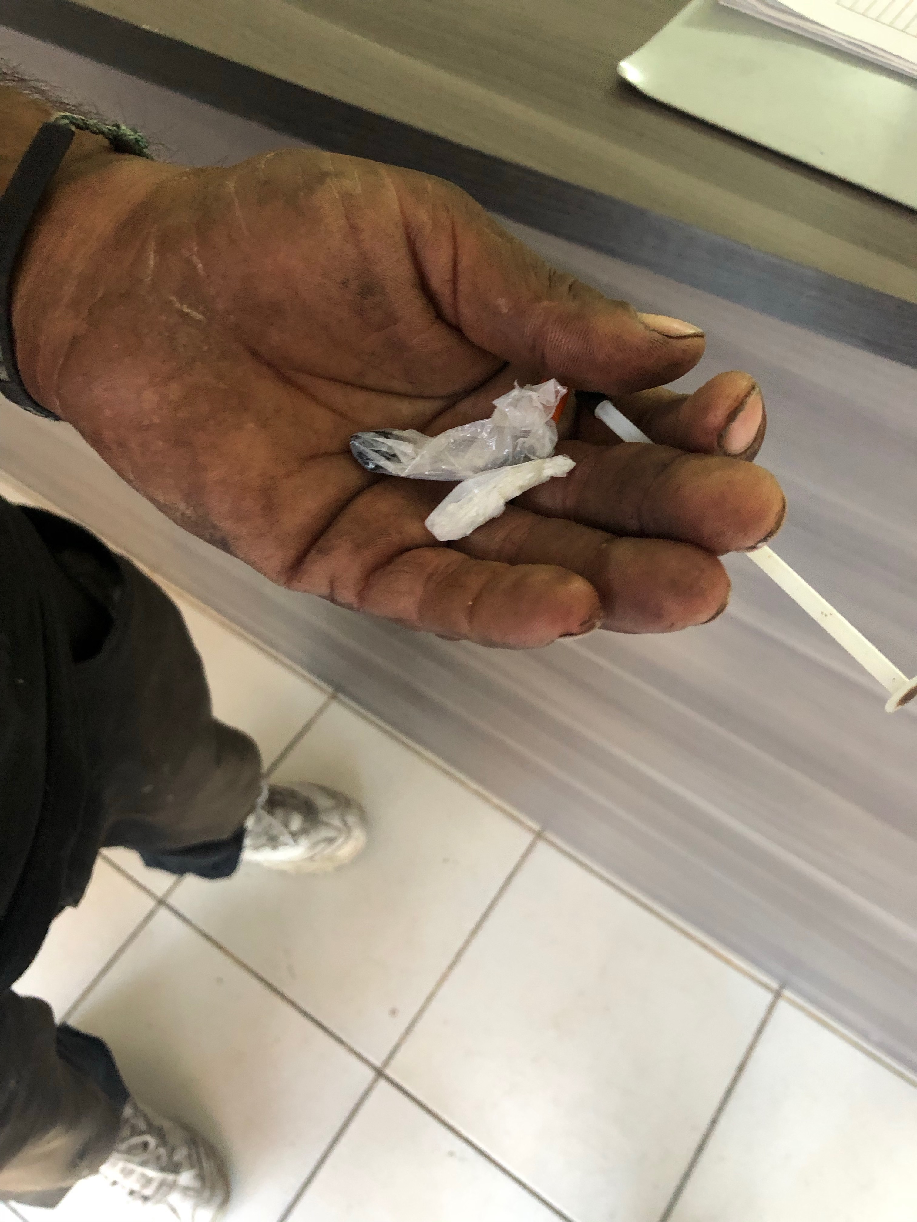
* **the white sneaker at [303, 829] depth from viewpoint:** 119 cm
* **the white sneaker at [303, 829] ↔ the white ceramic floor tile at [373, 898] distance:** 14 cm
* **more remote of the spot at pixel [181, 17] and the white ceramic floor tile at [373, 898]:** The white ceramic floor tile at [373, 898]
* **more distant of the spot at pixel [414, 295] / the spot at pixel [125, 932]:** The spot at pixel [125, 932]
* **straight-line distance the spot at pixel [554, 80] to the spot at pixel [181, 17]:** 25 cm
* **the spot at pixel [414, 295] / the spot at pixel [125, 932] distance:** 94 cm
* **the spot at pixel [554, 80] distance to camera:** 63 cm
